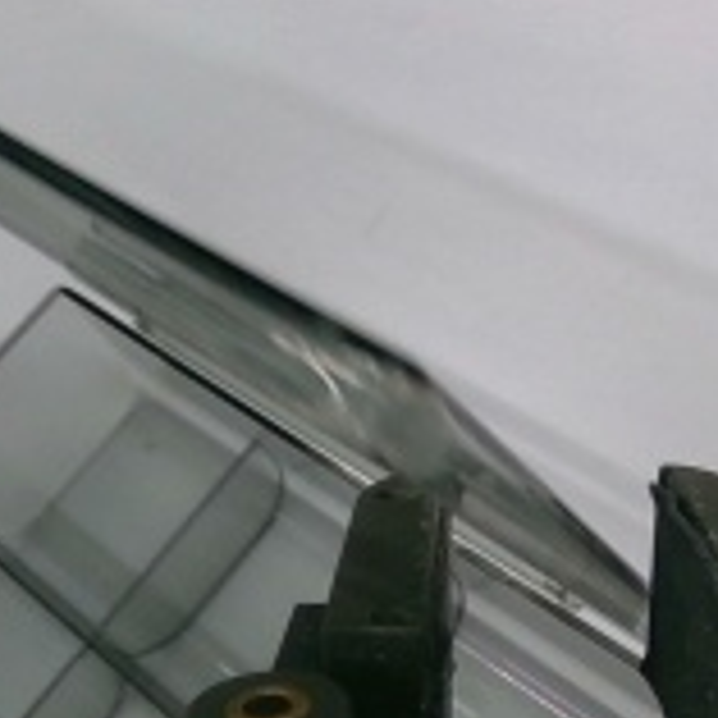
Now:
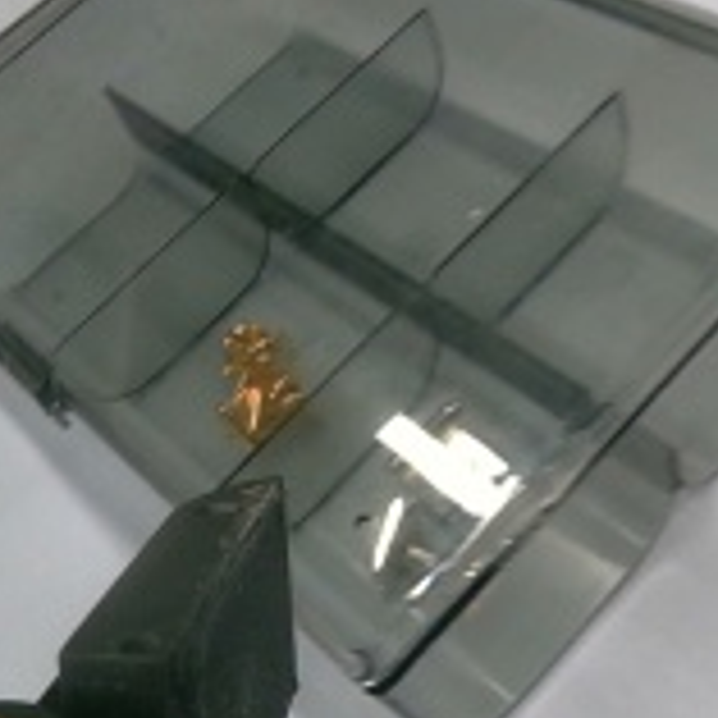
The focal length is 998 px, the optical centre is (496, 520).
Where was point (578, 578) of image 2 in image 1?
out of view
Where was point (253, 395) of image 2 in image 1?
out of view
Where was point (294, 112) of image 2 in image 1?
[144, 491]
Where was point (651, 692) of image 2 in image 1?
out of view
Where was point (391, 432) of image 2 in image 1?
out of view
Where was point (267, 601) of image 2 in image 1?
on the gripper
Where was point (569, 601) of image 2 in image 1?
out of view
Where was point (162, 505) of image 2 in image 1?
out of view
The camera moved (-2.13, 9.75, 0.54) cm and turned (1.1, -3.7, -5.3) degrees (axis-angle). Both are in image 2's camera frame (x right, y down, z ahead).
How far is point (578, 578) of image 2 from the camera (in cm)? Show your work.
Same point in image 1: out of view, so can't triangulate
Estimated depth: about 17.8 cm
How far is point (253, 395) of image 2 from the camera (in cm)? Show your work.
Same point in image 1: out of view, so can't triangulate
Estimated depth: about 20.9 cm
